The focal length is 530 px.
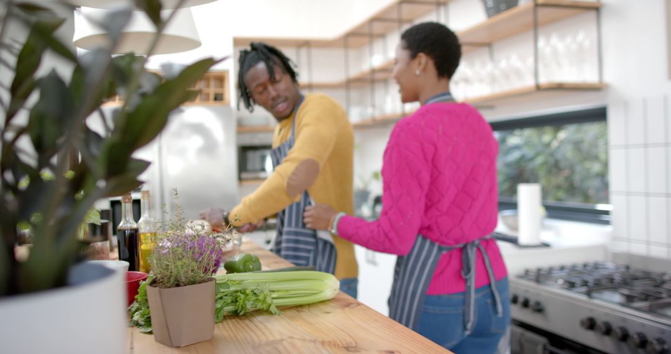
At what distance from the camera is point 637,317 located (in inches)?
65.6

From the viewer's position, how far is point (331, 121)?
180cm

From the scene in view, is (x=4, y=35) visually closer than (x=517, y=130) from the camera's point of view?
Yes

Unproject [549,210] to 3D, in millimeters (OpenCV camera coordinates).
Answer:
(1299, 206, 3209)

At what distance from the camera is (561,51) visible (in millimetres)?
2543

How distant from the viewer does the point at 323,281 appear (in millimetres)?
1037

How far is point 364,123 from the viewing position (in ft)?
14.9

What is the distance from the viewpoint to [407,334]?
33.7 inches

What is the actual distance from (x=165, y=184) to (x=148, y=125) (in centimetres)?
431

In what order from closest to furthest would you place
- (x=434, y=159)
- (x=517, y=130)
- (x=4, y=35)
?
(x=4, y=35)
(x=434, y=159)
(x=517, y=130)

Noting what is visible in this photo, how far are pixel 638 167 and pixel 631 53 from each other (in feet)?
1.68

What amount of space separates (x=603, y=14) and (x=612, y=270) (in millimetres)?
1202

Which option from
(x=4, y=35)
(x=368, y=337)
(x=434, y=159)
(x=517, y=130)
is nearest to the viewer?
(x=4, y=35)

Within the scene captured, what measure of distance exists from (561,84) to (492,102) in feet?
2.84

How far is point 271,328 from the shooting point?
875 mm

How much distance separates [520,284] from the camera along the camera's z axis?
218 centimetres

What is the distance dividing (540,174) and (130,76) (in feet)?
10.6

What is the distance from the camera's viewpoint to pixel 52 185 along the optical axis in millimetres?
400

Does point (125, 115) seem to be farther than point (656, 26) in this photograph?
No

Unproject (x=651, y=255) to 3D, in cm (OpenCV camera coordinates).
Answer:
(136, 34, 227)

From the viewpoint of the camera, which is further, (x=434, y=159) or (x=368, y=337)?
(x=434, y=159)

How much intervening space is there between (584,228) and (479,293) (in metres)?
1.50

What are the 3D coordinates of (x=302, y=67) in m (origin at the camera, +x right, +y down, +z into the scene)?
(-0.33, -1.10, 5.30)
